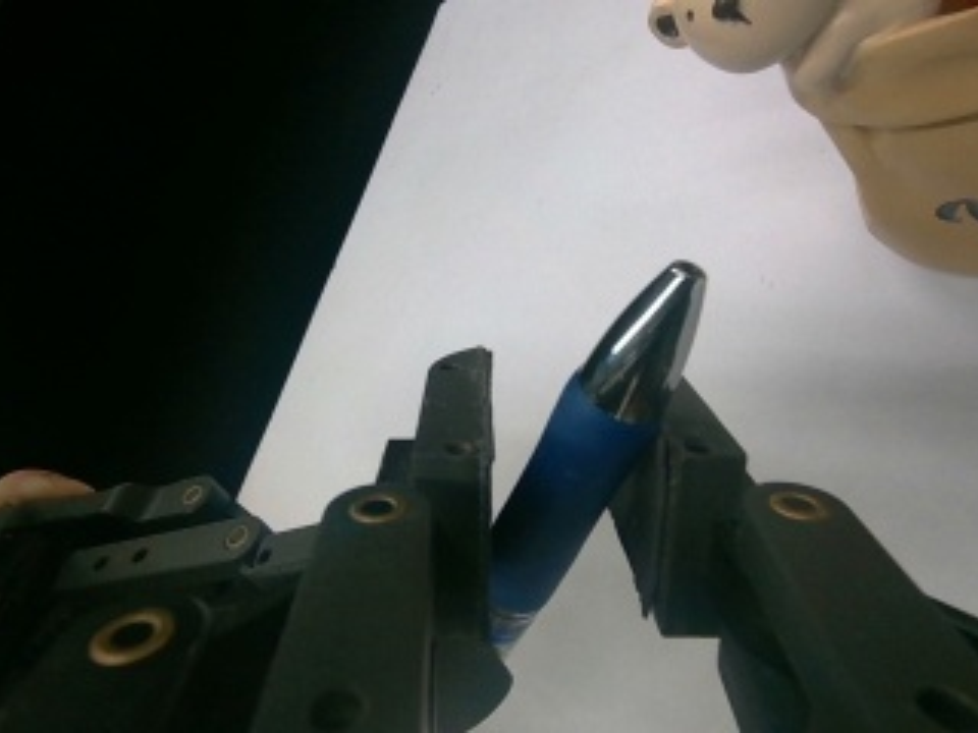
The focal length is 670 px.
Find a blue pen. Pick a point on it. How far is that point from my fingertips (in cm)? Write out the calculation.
Where the fingertips would meet: at (540, 403), depth ≈ 11.2 cm
Blue pen: at (603, 423), depth ≈ 7.8 cm
Ahead = object depth - fingertip depth = 7.8 - 11.2 = -3.4 cm
Right of the fingertips ≈ 0.5 cm
Down from the fingertips ≈ 0.0 cm
Straight-line distance = sqrt(ahead^2 + right^2 + down^2) = sqrt((-3.4)^2 + 0.5^2 + 0.0^2) = 3.4 cm
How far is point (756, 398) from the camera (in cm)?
18.1
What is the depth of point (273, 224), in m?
1.064
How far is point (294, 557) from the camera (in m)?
0.104
